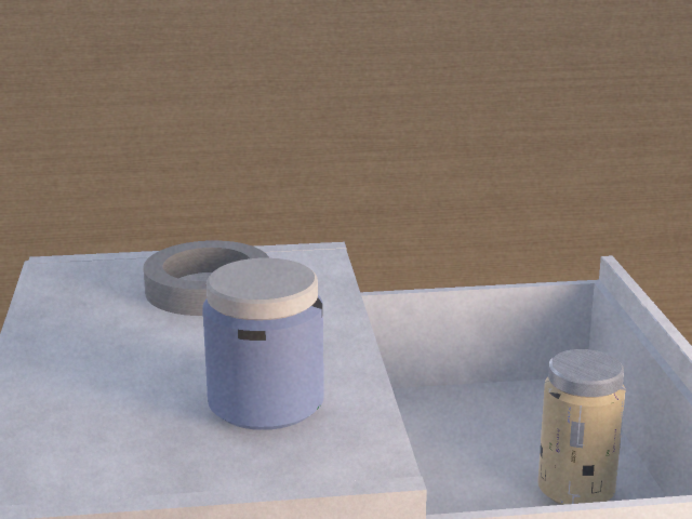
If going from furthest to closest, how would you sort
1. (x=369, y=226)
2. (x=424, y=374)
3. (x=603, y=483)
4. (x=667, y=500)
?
(x=369, y=226) > (x=424, y=374) > (x=603, y=483) > (x=667, y=500)

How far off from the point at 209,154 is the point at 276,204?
1.367ft

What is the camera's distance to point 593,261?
2272 mm

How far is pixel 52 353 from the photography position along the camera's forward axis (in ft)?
3.007

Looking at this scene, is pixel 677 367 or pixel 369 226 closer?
pixel 677 367

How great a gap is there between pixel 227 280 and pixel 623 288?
1.447 ft

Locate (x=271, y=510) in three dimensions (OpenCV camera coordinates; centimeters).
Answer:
(-4.6, 15.6, 73.1)

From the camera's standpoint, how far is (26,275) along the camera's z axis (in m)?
1.059

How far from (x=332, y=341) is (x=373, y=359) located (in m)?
0.045

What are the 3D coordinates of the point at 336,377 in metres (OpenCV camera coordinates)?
(-0.007, 0.088, 0.877)

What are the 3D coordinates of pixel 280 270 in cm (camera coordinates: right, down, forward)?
(-4.5, 0.8, 81.5)

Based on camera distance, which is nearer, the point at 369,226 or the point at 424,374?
the point at 424,374

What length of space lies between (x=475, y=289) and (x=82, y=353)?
394mm

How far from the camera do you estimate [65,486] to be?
0.745m

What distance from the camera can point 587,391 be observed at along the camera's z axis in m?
0.924

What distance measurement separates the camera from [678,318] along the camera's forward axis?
2033 millimetres

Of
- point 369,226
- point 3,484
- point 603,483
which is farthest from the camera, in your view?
point 369,226

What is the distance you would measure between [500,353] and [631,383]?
0.150 metres

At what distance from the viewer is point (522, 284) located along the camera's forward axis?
1140mm

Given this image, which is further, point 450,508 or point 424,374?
point 424,374

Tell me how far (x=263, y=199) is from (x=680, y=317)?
0.978 m

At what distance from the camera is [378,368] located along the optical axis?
89.2 cm

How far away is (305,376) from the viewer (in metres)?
0.800
